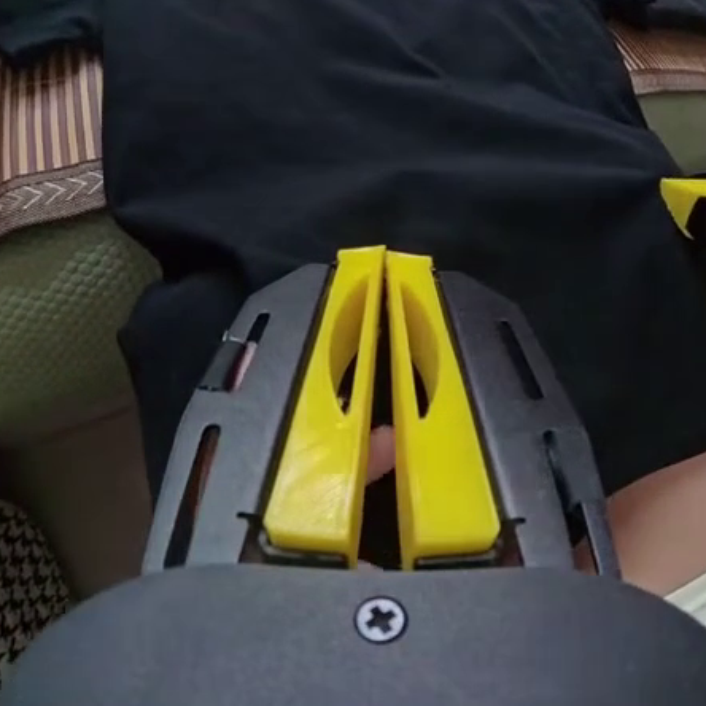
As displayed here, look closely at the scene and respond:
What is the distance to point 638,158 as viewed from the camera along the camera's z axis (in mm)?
227

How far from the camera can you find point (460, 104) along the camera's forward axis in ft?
0.787

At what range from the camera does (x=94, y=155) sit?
234 mm

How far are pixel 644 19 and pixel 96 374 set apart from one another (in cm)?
65.1

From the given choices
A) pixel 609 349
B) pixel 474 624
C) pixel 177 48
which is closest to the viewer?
pixel 474 624

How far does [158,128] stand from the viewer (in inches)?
8.92

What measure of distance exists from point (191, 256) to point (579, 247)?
0.203 meters

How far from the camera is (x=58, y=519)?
0.604 metres

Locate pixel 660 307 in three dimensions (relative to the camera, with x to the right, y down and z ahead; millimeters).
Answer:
(166, -19, 206)

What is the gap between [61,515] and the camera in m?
0.608

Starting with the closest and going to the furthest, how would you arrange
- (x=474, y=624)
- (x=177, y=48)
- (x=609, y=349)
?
(x=474, y=624), (x=609, y=349), (x=177, y=48)

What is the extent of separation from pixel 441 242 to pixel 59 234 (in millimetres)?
221

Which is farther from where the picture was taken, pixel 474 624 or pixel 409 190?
pixel 409 190

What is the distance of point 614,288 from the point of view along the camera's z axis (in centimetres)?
20.8

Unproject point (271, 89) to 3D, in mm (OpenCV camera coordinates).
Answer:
(-54, -162, 247)

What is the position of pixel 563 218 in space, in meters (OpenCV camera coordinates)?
(0.113, -0.070, 0.215)

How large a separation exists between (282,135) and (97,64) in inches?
6.30

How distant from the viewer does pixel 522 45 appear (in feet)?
1.051

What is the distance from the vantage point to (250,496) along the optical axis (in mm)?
72

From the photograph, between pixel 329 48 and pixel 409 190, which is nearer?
pixel 409 190

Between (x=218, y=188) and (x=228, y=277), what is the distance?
5.7 centimetres

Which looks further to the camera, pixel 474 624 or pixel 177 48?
pixel 177 48

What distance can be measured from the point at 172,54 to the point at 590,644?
13.18 inches
